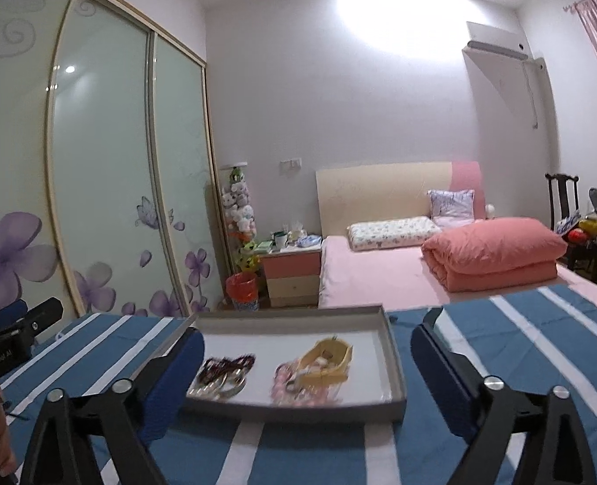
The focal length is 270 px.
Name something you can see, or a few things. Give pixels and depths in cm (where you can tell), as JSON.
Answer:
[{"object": "tray", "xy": [390, 354]}, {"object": "yellow holder", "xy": [328, 361], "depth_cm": 31.7}, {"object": "dark beads", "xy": [227, 365], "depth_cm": 32.2}]

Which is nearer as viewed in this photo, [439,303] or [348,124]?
[439,303]

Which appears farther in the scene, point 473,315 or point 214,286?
point 214,286

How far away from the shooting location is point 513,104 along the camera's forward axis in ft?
5.85

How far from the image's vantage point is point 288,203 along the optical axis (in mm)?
2296

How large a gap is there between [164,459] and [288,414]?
0.472ft

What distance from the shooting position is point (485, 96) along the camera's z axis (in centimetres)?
182.7

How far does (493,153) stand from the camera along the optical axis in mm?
1939

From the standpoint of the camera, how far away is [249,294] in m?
2.03

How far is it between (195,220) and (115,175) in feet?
2.74

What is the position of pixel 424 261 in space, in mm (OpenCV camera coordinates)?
(728, 103, 1455)

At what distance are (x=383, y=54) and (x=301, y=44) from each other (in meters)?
0.73

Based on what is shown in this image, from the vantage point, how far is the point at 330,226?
2212 millimetres

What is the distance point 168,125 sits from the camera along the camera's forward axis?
158.0 centimetres

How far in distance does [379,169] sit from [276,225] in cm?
98.7

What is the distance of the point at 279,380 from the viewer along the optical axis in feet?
0.96

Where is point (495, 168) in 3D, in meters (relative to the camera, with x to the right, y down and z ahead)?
(1.815, -0.704, 1.964)

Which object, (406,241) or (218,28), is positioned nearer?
(406,241)
